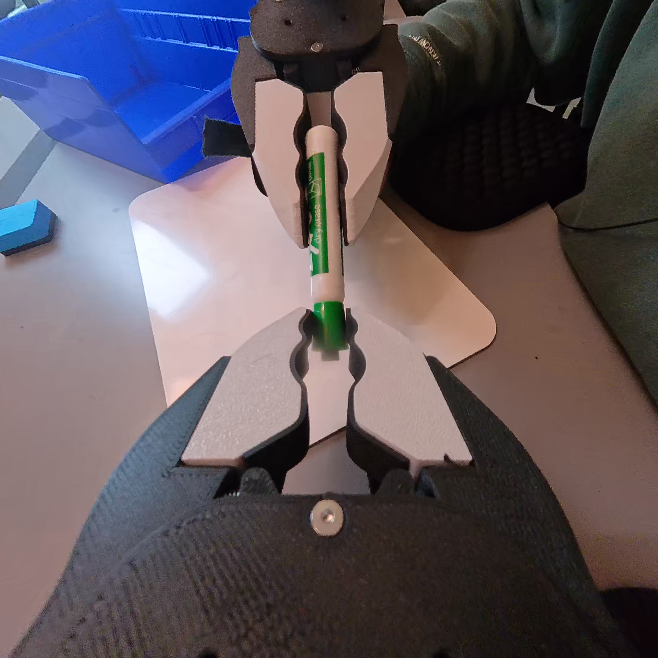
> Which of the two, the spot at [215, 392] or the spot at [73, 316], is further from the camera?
The spot at [73, 316].
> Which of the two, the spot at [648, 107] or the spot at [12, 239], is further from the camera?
The spot at [12, 239].
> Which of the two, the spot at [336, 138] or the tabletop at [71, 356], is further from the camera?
The tabletop at [71, 356].
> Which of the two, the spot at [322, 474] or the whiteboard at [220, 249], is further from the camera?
The whiteboard at [220, 249].
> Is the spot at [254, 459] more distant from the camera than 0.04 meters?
Yes.
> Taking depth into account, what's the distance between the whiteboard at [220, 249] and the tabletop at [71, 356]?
~0.146 meters.
